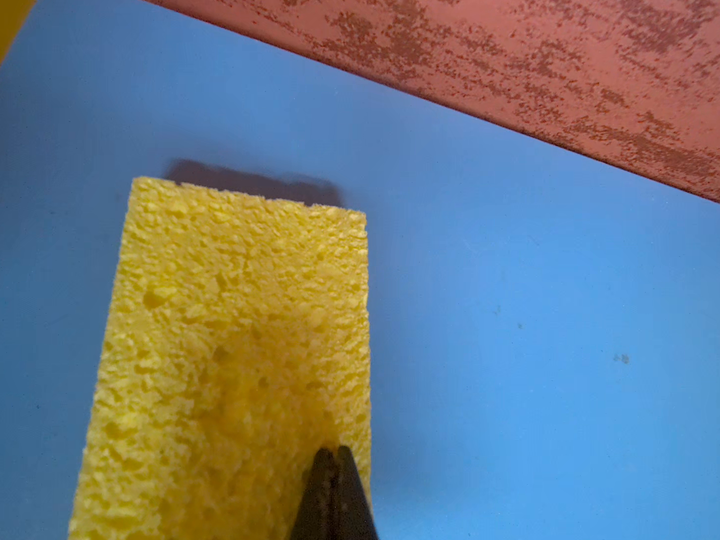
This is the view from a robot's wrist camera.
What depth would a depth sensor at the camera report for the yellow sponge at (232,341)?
Roughly 3.6 in.
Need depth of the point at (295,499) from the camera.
Roughly 3.3 in.
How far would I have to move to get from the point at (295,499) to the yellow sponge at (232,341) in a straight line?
Roughly 1.6 in.
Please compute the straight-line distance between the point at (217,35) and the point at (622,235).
Roughly 8.8 in.
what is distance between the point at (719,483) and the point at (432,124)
Roughly 7.9 in.
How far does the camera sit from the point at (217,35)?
Roughly 5.6 in.
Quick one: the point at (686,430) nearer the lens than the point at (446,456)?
No.
